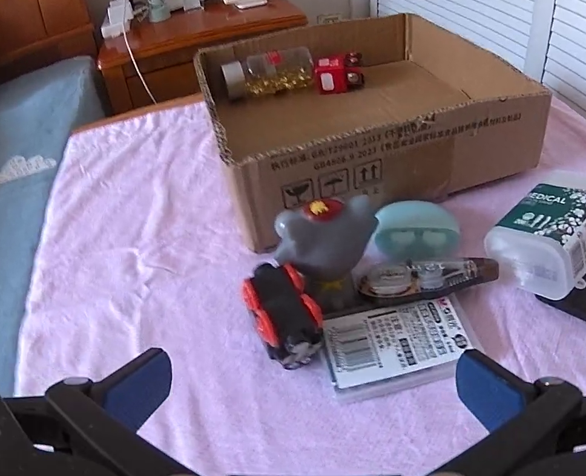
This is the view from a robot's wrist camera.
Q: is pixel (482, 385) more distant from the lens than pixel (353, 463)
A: no
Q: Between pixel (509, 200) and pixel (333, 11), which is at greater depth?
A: pixel (333, 11)
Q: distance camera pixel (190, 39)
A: about 883 mm
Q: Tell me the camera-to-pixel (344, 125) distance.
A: about 392 mm
